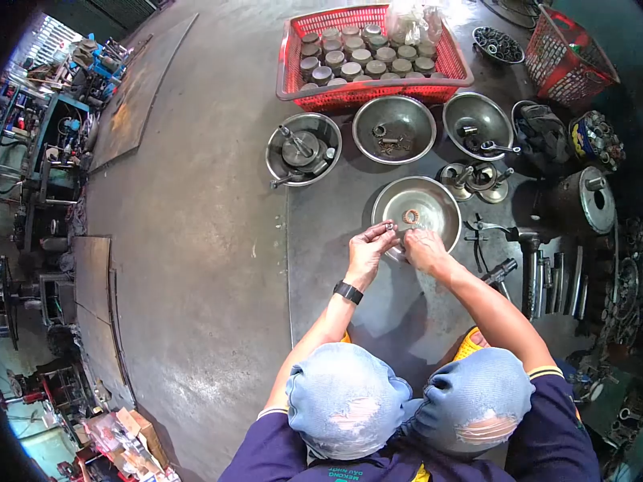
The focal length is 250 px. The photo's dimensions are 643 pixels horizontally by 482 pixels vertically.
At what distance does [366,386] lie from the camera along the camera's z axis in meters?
0.188

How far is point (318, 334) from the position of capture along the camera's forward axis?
1.271 feet

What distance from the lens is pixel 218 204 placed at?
690mm

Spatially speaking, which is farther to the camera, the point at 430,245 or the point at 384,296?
the point at 384,296

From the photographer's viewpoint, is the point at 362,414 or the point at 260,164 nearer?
the point at 362,414

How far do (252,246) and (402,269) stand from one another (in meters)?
0.394

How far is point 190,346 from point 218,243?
1.245ft

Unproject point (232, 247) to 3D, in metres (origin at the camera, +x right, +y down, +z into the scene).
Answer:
(-0.254, 0.018, 0.672)

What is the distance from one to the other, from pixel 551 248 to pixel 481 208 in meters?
0.257

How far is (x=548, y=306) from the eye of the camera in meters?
0.434

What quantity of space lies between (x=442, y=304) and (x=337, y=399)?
0.441 metres

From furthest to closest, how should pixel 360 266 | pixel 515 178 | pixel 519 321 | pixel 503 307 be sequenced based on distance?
pixel 515 178 > pixel 360 266 > pixel 503 307 > pixel 519 321

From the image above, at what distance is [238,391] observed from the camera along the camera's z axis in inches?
25.86

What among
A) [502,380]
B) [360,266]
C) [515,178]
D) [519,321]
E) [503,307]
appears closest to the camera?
[502,380]

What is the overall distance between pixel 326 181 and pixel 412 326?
1.380ft

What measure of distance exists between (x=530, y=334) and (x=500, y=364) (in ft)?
0.400

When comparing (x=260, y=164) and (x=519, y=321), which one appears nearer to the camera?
(x=519, y=321)

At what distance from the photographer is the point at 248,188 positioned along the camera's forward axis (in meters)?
0.666

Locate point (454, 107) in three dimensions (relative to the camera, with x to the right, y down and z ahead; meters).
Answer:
(0.332, -0.345, 0.497)

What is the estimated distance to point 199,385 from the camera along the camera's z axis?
2.261 feet

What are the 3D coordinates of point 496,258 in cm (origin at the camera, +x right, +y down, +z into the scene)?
(43.0, 4.3, 49.6)

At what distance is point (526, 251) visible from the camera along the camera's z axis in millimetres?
458

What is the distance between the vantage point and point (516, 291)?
0.473m
